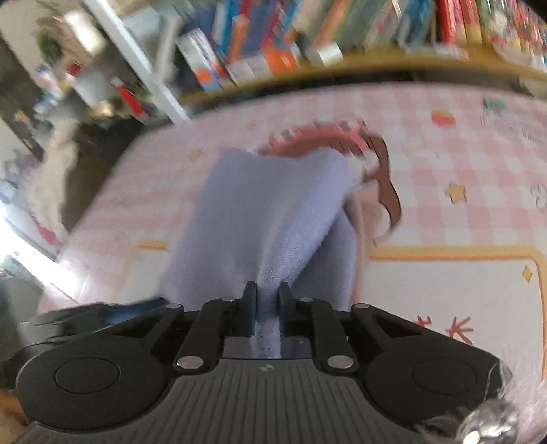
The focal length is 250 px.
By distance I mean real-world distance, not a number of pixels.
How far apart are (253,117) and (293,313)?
0.42 m

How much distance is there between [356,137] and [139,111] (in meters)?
0.61

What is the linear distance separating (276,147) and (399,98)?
21.4 centimetres

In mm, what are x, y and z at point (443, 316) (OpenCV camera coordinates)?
(140, 70, 153)

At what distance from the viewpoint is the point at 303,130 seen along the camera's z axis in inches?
14.04

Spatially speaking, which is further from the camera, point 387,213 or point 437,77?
point 437,77

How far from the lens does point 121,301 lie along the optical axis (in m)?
0.30

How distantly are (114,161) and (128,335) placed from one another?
708mm

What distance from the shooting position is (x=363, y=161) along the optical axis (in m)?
0.28

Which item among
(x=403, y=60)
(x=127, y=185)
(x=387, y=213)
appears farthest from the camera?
(x=127, y=185)

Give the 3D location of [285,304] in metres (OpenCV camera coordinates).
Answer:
(0.009, 0.032, 0.099)

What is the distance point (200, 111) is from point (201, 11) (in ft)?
0.88

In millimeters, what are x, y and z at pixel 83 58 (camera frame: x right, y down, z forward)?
(-480, -447, 437)

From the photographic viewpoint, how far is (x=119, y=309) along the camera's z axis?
19.1 centimetres

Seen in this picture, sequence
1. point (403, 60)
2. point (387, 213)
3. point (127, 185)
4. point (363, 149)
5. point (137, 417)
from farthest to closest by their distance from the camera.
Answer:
point (127, 185), point (403, 60), point (363, 149), point (387, 213), point (137, 417)

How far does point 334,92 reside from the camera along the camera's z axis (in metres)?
0.39

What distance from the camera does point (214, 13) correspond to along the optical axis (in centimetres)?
39.6

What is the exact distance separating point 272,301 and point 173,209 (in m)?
0.28

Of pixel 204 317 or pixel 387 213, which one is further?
pixel 387 213

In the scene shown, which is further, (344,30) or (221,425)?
(344,30)

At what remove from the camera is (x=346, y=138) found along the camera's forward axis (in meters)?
0.31

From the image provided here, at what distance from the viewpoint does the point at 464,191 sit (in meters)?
0.20

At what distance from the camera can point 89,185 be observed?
0.55m
